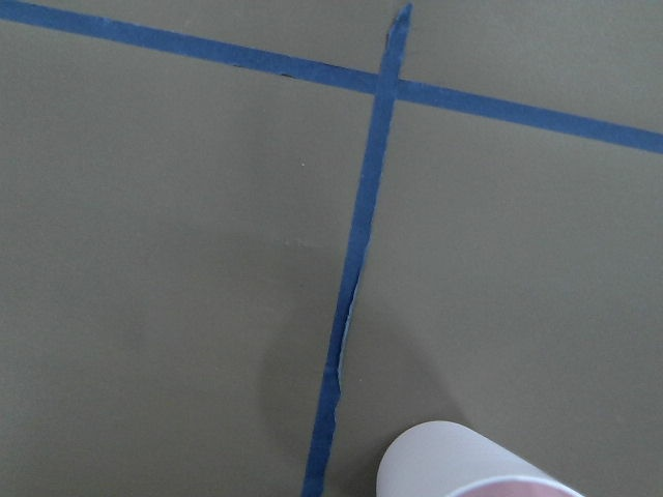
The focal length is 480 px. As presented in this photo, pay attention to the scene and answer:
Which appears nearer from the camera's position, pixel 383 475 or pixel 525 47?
pixel 383 475

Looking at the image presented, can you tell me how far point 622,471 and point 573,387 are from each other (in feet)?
0.16

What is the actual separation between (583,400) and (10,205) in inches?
11.15

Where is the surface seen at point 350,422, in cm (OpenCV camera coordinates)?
(0.9, 8.0, 22.5)

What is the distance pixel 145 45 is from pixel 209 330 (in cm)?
13.6

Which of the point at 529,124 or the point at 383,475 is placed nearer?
the point at 383,475

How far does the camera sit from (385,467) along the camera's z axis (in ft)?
0.68

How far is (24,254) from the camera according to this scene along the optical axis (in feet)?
0.71

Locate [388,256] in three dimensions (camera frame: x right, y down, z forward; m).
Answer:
(0.027, 0.002, 0.228)

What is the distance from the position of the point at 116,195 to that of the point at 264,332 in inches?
3.65

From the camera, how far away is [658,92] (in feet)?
0.78

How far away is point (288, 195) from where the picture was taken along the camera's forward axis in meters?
0.23

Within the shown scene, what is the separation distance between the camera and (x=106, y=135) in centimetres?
22.1

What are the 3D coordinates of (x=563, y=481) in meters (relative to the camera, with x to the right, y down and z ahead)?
(0.111, 0.111, 0.230)

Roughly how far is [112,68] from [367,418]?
20.1 centimetres

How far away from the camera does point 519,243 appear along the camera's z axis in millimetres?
231

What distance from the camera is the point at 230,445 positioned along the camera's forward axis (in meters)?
0.22

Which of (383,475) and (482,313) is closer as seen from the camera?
(383,475)

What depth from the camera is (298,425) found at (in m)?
0.22

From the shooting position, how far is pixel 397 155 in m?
0.23

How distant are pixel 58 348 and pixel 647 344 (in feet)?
0.91
